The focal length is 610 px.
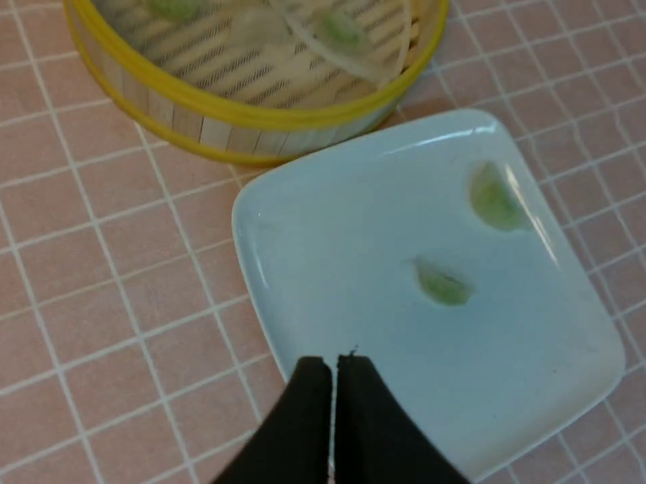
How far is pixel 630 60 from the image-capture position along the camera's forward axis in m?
0.562

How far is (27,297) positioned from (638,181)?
48.0 cm

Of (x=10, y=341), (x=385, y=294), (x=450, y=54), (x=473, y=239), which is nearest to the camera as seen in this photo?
(x=10, y=341)

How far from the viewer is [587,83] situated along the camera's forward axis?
0.539 meters

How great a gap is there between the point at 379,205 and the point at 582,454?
0.228 m

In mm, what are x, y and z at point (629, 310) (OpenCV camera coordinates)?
(241, 54, 480)

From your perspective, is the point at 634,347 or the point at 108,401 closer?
the point at 108,401

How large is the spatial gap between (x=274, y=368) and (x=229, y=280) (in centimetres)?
6.4

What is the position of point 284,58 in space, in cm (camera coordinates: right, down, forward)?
(-2.7, -12.9, 42.9)

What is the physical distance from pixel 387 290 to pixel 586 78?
285 mm

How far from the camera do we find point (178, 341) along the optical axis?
37.7 cm

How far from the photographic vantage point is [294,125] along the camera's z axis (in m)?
0.373

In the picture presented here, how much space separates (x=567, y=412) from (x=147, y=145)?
341 mm

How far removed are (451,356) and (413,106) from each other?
197 mm

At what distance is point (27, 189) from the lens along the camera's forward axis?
37.9 cm

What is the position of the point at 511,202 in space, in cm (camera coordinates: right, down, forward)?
(14.4, -3.0, 46.5)

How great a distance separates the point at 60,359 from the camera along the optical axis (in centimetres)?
35.5

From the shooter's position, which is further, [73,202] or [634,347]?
[634,347]

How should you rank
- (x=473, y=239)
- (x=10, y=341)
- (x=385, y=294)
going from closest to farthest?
(x=10, y=341) → (x=385, y=294) → (x=473, y=239)

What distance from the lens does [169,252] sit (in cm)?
39.2

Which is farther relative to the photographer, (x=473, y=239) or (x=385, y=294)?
(x=473, y=239)

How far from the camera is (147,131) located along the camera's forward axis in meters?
0.413

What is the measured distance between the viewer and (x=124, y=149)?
40.4 centimetres
